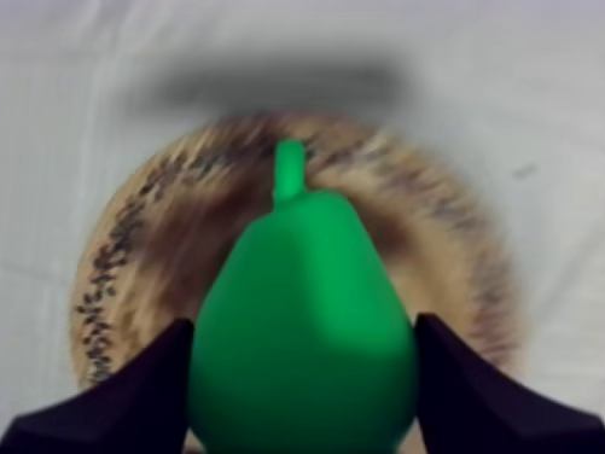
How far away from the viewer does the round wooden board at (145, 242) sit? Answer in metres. 0.293
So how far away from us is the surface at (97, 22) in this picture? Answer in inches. 11.3
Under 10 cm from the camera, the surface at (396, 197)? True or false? false
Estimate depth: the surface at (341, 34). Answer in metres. 0.280
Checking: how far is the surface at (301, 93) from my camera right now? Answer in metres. 0.285
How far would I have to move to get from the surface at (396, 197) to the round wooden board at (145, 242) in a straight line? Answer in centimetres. 16.2
